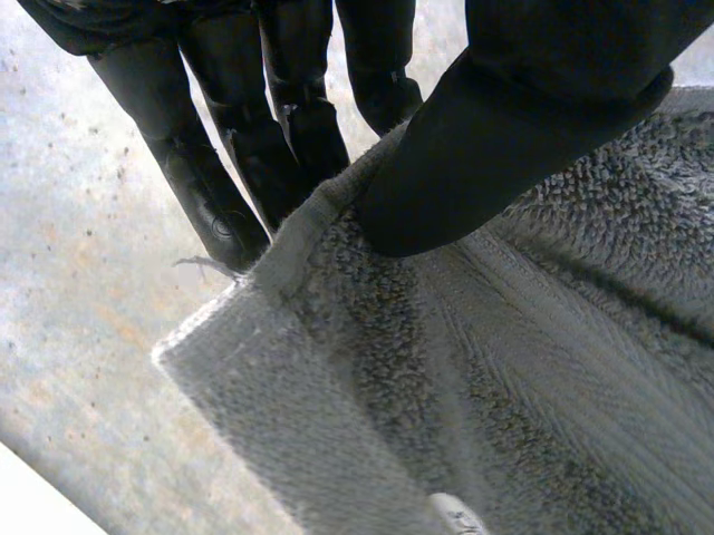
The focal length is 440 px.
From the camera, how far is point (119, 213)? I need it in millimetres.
682 millimetres

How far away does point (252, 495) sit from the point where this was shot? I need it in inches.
24.8 inches

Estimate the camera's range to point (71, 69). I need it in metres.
0.713 metres

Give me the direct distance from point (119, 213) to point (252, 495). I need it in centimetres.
47.4 centimetres

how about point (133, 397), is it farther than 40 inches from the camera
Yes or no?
No

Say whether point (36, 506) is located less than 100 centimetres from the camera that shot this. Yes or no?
Yes

